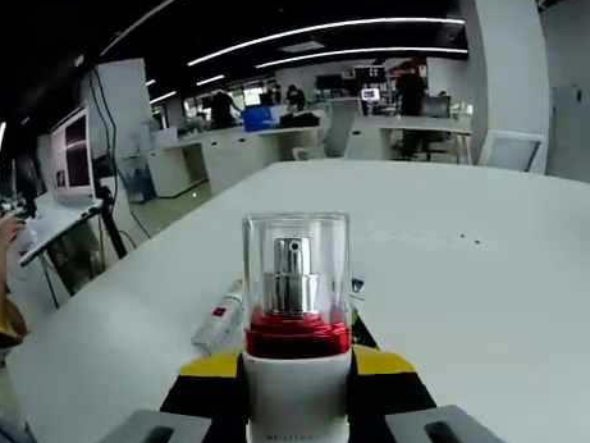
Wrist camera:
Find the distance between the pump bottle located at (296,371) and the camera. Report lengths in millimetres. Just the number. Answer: 78
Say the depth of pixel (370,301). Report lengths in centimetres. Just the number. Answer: 33.4
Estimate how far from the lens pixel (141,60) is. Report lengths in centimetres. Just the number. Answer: 375.9
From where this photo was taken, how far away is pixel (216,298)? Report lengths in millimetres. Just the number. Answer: 382
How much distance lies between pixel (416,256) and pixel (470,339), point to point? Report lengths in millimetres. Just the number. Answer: 183
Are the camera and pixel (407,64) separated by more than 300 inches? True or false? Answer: False.
